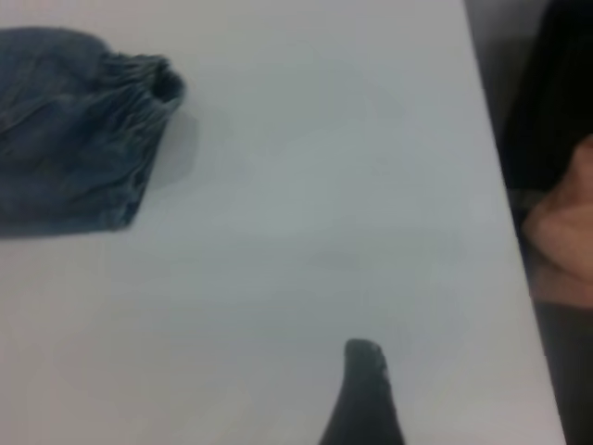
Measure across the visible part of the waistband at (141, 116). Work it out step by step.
Physical size ≈ 12.6 cm
Opposite edges: (141, 55), (141, 199)
Size in pixels = 199 - 55 = 144 px
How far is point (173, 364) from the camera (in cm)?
40.6
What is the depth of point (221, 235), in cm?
45.9
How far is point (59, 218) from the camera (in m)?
0.46
